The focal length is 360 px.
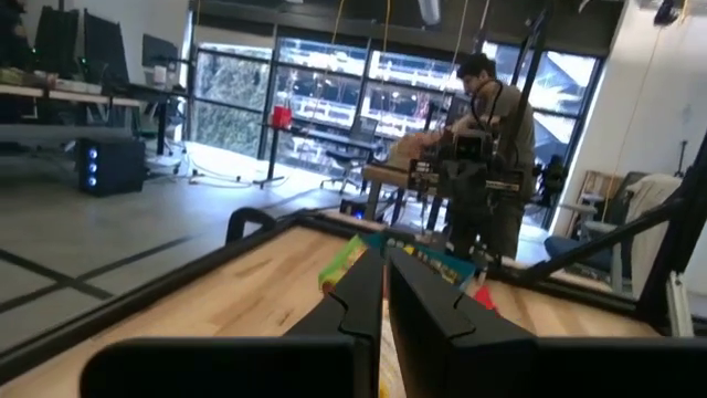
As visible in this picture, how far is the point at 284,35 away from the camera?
4962 mm

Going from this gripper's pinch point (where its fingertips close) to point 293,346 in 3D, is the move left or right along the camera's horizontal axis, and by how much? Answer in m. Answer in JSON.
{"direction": "left", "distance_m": 0.016}

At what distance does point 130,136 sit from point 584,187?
495.5cm

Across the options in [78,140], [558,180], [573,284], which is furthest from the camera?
[78,140]

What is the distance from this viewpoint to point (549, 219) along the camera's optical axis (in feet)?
12.233

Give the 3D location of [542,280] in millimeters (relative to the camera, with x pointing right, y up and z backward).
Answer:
(384, -159, -730)

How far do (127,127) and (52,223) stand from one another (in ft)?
4.795

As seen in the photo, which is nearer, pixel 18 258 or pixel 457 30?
pixel 18 258

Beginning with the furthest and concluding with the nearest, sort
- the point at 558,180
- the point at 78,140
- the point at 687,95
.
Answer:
the point at 687,95 → the point at 78,140 → the point at 558,180

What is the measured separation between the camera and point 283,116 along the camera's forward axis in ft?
15.788

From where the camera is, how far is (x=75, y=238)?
244.1cm

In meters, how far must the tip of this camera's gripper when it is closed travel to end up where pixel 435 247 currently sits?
0.681

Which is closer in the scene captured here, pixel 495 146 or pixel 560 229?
pixel 495 146

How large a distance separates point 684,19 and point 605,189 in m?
1.830

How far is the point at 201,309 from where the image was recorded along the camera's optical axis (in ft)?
1.451

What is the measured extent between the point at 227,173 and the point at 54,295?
10.879 feet

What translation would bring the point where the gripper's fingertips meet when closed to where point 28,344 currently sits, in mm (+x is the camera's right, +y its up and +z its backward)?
(-298, -106, -202)

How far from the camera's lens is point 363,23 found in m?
4.614

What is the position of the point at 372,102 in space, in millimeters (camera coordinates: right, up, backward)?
(223, 1314, -4698)

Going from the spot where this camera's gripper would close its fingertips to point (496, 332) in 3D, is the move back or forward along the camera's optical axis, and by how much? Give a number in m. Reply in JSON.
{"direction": "back", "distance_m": 0.050}

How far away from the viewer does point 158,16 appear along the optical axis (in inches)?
188.24

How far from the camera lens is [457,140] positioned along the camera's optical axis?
1.976 feet

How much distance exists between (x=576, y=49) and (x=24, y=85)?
528.4 cm

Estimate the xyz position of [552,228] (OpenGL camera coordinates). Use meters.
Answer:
(2.079, -0.272, -3.754)

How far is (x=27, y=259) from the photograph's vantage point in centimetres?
208.3

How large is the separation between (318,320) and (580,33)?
5.044m

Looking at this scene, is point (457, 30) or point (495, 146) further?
point (457, 30)
